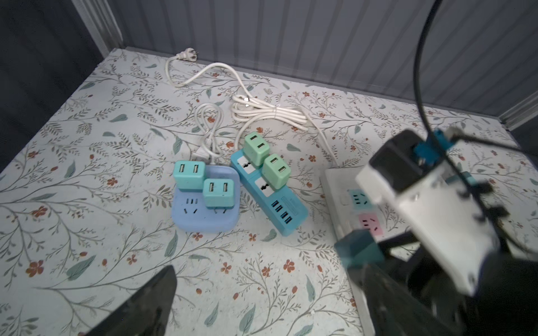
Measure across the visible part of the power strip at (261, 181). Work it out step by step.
True size ≈ 15.7 cm
Edge pixels: (237, 151), (298, 226)
Size in the image = √((298 − 237)² + (226 − 151)²) = 97 px
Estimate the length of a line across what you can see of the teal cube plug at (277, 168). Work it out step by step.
True size ≈ 3.9 cm
Edge pixels: (265, 178), (285, 163)
Size in the image = √((285 − 265)² + (178 − 163)²) = 25 px
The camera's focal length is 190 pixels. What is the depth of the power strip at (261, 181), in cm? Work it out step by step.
Distance from the camera = focal length × true size / size in the image = 190 × 15.7 / 97 = 30.8 cm
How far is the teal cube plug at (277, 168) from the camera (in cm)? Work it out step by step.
Distance from the camera = focal length × true size / size in the image = 190 × 3.9 / 25 = 29.6 cm
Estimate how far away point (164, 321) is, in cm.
8.5
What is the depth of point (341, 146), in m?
0.425
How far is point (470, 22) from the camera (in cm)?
42.6
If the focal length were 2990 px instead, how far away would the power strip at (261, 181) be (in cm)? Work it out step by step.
Distance from the camera = focal length × true size / size in the image = 2990 × 15.7 / 97 = 483.9 cm
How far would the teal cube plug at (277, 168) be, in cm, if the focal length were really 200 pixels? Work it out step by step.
Distance from the camera = focal length × true size / size in the image = 200 × 3.9 / 25 = 31.2 cm
